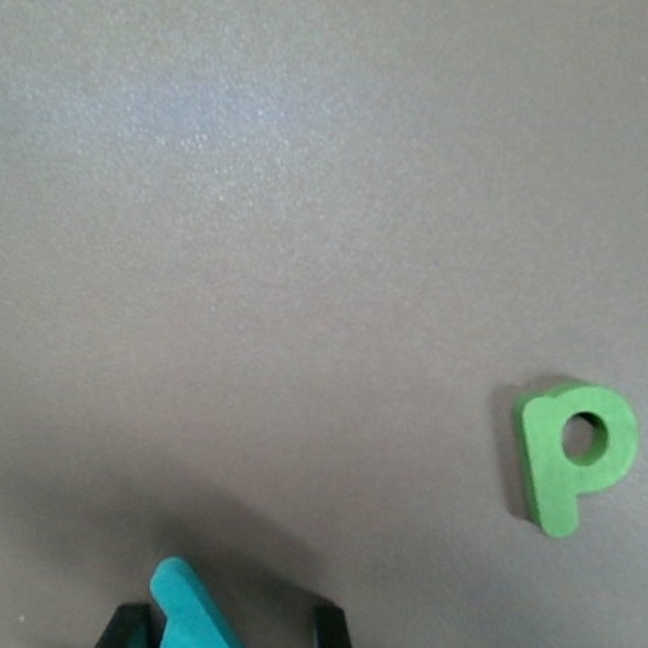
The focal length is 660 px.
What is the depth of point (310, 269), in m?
0.146
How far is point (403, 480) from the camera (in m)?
0.152
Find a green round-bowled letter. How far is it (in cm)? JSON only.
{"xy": [558, 477], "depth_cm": 14.4}
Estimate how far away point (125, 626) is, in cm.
14.6
